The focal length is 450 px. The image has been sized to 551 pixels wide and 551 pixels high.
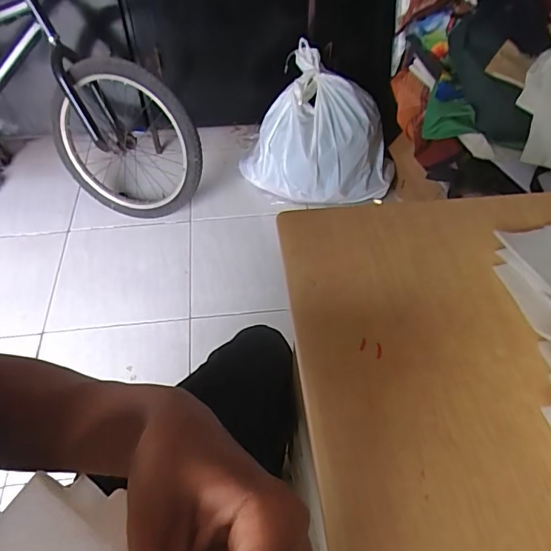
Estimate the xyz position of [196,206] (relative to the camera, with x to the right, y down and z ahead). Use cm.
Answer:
(-28.1, -24.6, 161.4)

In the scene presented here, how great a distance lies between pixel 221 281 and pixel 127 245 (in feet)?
1.143

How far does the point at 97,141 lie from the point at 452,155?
97.2cm

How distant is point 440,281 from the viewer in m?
0.398

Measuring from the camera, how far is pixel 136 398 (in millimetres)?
240

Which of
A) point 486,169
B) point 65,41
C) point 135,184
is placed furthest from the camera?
point 135,184

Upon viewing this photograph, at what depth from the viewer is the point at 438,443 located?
31.0cm

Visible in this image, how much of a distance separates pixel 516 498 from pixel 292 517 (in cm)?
20.9

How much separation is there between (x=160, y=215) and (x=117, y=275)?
0.794ft

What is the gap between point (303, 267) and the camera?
419mm

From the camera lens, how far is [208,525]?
15.7cm

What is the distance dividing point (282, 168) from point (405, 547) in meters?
1.308

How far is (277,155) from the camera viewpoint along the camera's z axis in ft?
4.839

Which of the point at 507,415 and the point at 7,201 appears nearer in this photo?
the point at 507,415

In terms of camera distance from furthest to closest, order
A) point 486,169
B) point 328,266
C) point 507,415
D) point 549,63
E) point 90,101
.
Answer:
point 90,101
point 486,169
point 549,63
point 328,266
point 507,415

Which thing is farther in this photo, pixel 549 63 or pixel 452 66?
pixel 452 66

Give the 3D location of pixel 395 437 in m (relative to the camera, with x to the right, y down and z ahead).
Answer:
(0.083, 0.112, 0.313)

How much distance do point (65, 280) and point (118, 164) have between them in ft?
1.367

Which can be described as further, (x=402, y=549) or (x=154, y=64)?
(x=154, y=64)

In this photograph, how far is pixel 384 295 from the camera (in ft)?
1.284

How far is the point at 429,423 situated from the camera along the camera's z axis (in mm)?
319

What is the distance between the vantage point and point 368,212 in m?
0.456

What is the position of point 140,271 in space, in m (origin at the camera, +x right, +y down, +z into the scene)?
(-0.429, -0.013, 1.441)
